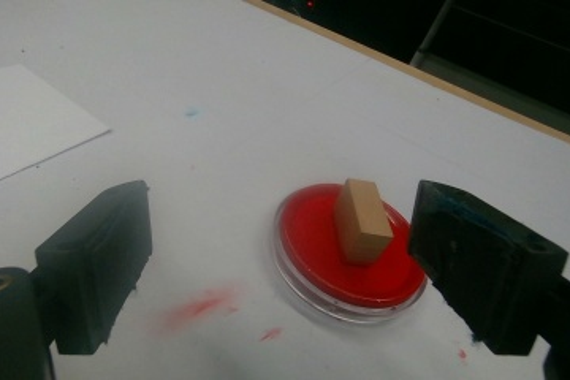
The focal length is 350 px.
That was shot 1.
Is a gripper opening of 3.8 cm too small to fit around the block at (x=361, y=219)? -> nope
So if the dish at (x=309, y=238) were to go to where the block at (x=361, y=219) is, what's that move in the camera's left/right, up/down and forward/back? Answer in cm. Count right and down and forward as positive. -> 2.0, -1.1, -1.8
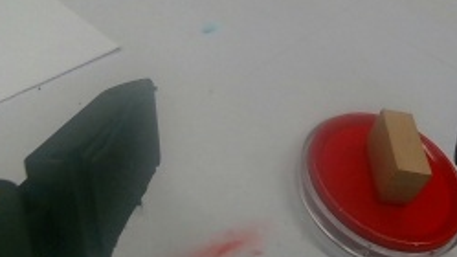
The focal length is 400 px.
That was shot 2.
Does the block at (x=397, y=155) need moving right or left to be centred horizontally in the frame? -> left
